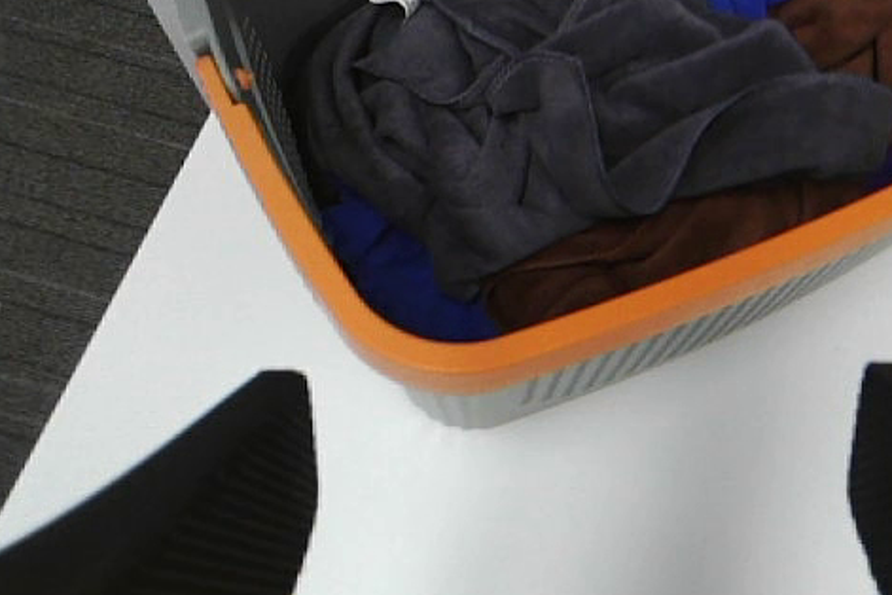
To protect a centred gripper from the brown cloth near (853, 21), on which side should a bumper pad go, right or left?
=> Right
If this image were displayed mirrored, would the part of the brown cloth near (853, 21) show up on the left or right half?
=> Left
